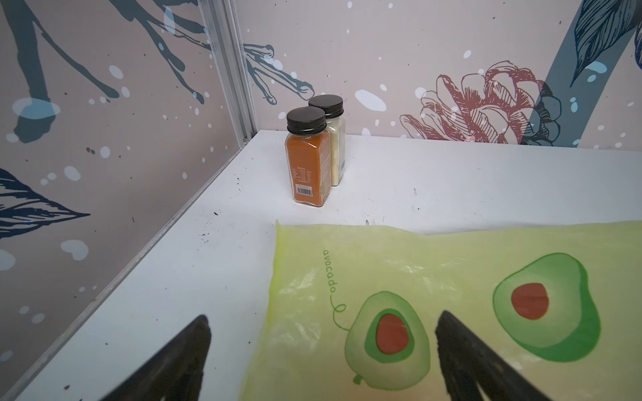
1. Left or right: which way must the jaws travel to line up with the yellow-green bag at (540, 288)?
right
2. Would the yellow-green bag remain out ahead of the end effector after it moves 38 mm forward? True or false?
true
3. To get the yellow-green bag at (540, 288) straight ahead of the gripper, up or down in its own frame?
down
